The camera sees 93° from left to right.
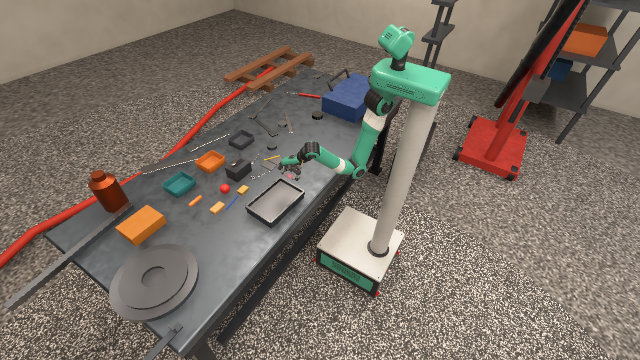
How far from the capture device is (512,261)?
250.5 centimetres

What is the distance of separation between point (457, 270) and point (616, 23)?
3.703 meters

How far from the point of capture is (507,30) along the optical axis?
4458 millimetres

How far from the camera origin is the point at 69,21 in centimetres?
448.6

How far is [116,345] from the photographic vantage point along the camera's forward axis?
193.5cm

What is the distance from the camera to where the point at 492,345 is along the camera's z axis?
2035mm

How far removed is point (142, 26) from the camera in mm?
5385

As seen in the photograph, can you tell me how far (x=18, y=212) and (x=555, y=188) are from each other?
5093 mm

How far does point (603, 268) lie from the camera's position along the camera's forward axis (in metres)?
2.496

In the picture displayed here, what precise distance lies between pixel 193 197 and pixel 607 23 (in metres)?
5.309

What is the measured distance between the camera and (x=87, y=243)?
1459mm

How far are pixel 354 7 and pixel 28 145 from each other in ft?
16.819

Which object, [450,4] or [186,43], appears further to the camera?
[186,43]

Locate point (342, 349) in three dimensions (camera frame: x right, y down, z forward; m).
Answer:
(0.147, 1.104, 1.976)

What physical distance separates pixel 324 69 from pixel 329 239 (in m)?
3.476

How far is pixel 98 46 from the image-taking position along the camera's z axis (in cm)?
493.2

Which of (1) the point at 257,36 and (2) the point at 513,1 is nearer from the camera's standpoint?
(2) the point at 513,1

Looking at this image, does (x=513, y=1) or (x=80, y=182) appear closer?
(x=80, y=182)

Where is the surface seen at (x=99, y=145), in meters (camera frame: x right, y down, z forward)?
(-2.409, -0.377, 3.315)

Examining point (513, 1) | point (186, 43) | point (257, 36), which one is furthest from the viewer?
point (257, 36)

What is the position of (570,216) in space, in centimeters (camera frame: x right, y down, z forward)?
(238.1, 34.7, 288.5)

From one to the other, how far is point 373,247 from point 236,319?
3.245 ft

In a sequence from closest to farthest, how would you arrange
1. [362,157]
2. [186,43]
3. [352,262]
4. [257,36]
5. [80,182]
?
1. [362,157]
2. [352,262]
3. [80,182]
4. [186,43]
5. [257,36]
